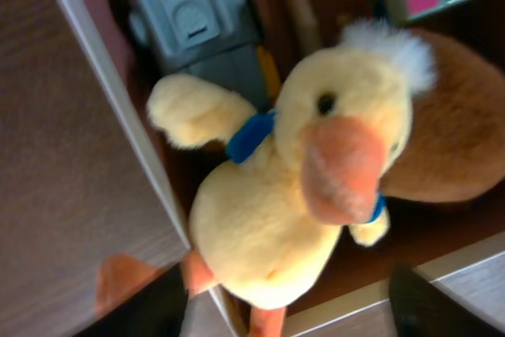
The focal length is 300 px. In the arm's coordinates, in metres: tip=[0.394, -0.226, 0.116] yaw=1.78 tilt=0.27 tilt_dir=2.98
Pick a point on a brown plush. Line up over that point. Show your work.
Brown plush: pixel (459, 157)
Where the gripper would land: (283, 247)
Error right in the image ≈ 0.078 m
Error up in the image ≈ 0.030 m
Image right, in the arm's axes = (cos(yaw), sin(yaw)) = (cos(1.78), sin(1.78)) = (-0.208, 0.978)
Image up, in the arm's axes = (-sin(yaw), cos(yaw)) = (-0.978, -0.208)
Move = error right × image right + error up × image up = 0.078 × (-0.208, 0.978) + 0.030 × (-0.978, -0.208) = (-0.046, 0.070) m
Target = tip + move = (0.394, -0.226) + (-0.046, 0.070) = (0.348, -0.156) m
Distance to move = √((-0.046)² + 0.070²) = 0.084 m
Lined up already (within 0.02 m)? 0.084 ≥ 0.02, so no
